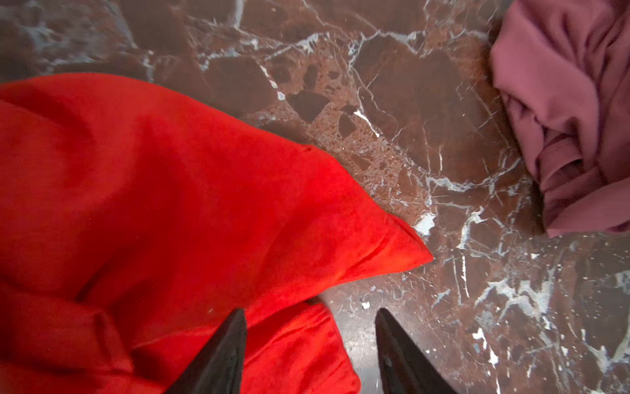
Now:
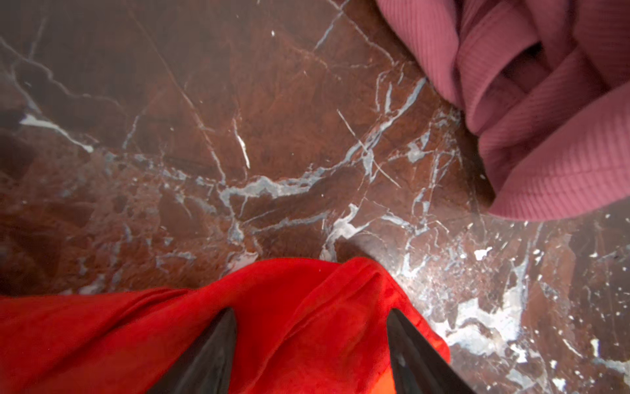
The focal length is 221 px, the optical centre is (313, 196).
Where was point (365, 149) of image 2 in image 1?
[491, 181]
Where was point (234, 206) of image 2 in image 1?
[430, 187]
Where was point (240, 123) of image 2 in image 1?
[442, 148]
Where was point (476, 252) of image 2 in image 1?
[532, 254]
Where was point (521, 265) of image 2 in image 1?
[551, 270]
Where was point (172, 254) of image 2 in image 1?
[398, 200]
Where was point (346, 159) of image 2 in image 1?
[482, 183]
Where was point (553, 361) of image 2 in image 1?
[562, 335]
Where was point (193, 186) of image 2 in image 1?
[416, 170]
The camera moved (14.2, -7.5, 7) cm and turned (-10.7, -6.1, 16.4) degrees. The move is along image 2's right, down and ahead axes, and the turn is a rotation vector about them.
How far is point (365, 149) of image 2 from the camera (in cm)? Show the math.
Same point in image 1: (491, 181)
Lens distortion: small
Corrected for the turn = (491, 181) rotated by (10.7, 6.1, -16.4) degrees = (525, 73)
Shift in x = 525 - 365 = 160 px
Pixels from centre = 525 - 313 = 212 px
Depth = (focal length · move right - pixels from centre · move ahead) / shift = (221 · 14.2 - 212 · 7) / 160 = (3138.2 - 1484) / 160 = 1654.2 / 160 = 10.3 cm
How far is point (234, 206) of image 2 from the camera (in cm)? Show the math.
Same point in image 1: (430, 187)
Lens distortion: small
Corrected for the turn = (430, 187) rotated by (10.7, 6.1, -16.4) degrees = (453, 103)
Shift in x = 453 - 234 = 219 px
Pixels from centre = 453 - 313 = 140 px
Depth = (focal length · move right - pixels from centre · move ahead) / shift = (221 · 14.2 - 140 · 7) / 219 = (3138.2 - 980) / 219 = 2158.2 / 219 = 9.9 cm
